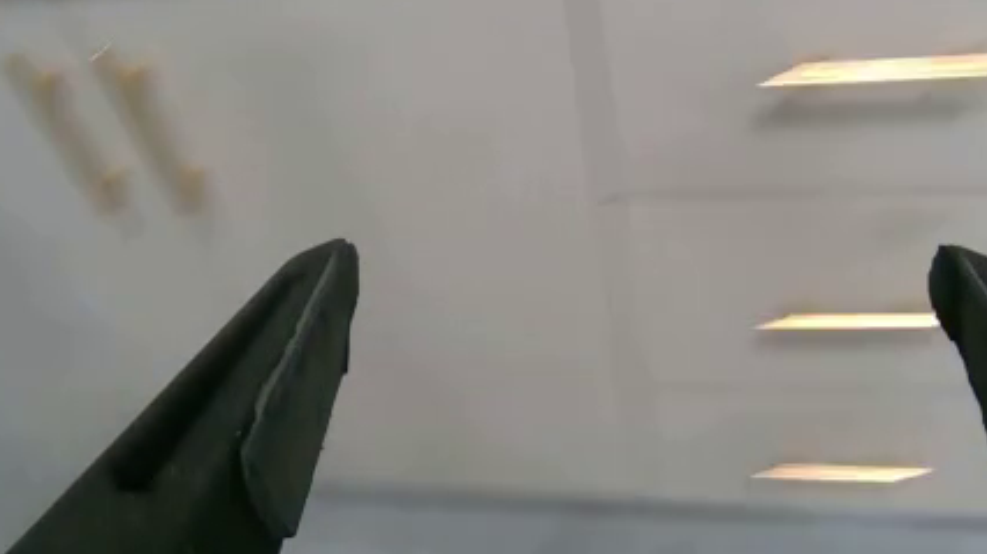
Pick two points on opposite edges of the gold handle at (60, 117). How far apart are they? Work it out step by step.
Physical size ~ 15.0 cm
Opposite edges: (19, 54), (118, 205)
Size in the image = sqrt((118 - 19)**2 + (205 - 54)**2) = 181 px
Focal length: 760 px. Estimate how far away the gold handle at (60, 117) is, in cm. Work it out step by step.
Depth = focal length * physical size / size in the image = 760 * 15.0 / 181 = 63.0 cm
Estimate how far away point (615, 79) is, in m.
0.551
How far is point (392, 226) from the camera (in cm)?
68.1
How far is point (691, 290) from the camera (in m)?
0.679
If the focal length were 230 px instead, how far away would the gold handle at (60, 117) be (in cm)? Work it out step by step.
Depth = focal length * physical size / size in the image = 230 * 15.0 / 181 = 19.1 cm
